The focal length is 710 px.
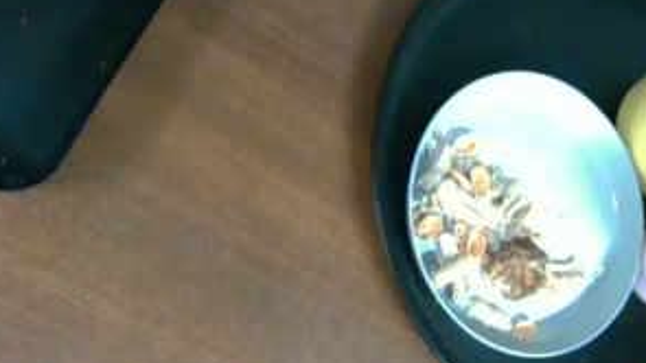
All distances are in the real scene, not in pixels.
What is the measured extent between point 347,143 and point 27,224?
18.8cm

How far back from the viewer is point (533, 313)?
463 millimetres

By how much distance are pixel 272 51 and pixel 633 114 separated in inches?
10.09

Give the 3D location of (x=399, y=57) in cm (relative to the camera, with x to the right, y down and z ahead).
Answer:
(4.8, -7.7, 44.2)

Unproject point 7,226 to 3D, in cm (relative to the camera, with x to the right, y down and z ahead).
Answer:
(-16.1, 2.3, 36.4)

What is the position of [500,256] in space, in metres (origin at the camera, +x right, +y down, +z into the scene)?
(0.111, 0.047, 0.442)

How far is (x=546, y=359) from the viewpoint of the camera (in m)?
0.469

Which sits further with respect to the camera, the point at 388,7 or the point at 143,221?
the point at 388,7

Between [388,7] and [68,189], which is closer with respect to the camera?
[68,189]

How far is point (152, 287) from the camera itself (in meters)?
0.386

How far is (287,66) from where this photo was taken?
43.3cm

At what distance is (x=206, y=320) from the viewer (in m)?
0.394

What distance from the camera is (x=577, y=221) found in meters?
0.484

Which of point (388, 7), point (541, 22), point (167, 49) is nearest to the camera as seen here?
point (167, 49)

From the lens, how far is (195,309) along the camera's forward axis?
1.289ft

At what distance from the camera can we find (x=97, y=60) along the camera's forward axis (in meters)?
0.391

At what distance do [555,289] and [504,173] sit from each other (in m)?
0.085

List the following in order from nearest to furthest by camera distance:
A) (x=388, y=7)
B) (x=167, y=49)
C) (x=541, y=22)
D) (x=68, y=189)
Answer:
(x=68, y=189)
(x=167, y=49)
(x=388, y=7)
(x=541, y=22)

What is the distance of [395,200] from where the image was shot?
0.437m

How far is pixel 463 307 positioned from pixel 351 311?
0.236 ft

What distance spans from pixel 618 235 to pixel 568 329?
0.079 meters

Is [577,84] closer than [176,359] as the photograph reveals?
No

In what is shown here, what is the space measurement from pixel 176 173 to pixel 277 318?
10.0 cm
